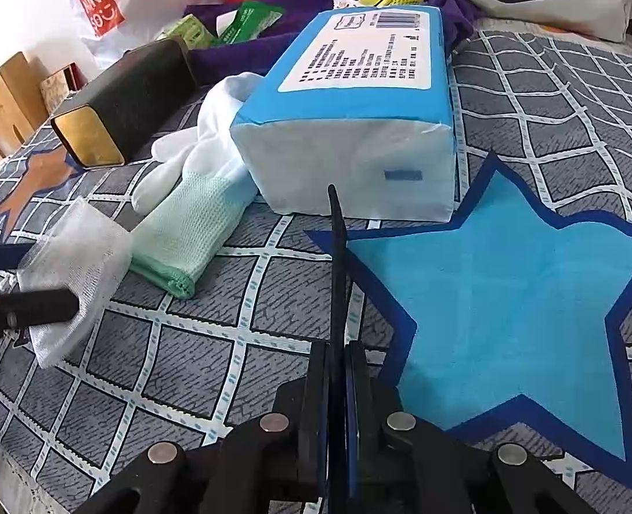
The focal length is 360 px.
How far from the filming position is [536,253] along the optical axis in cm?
12.7

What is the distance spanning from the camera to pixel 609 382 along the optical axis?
0.292 ft

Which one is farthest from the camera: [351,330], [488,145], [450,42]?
[450,42]

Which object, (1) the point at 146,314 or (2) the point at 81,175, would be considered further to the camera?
(2) the point at 81,175

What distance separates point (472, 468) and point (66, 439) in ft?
0.552

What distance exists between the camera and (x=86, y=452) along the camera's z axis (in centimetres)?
11.7

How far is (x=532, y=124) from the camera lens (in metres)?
0.180

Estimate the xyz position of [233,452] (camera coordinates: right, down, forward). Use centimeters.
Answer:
(-1.9, 4.3, 6.9)

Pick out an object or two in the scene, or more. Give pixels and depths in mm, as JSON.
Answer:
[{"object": "blue tissue pack", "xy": [352, 110], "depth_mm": 123}]

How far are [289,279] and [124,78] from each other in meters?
0.221

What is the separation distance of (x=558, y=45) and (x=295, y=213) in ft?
1.093

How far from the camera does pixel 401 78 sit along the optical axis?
0.425ft

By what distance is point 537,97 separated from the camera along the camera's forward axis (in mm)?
196

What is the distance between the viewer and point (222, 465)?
65 millimetres

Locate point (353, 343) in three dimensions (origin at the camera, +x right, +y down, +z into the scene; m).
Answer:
(0.013, 0.029, 0.119)

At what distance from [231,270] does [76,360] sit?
99 mm

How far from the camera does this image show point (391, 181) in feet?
0.458

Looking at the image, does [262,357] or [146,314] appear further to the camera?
[146,314]
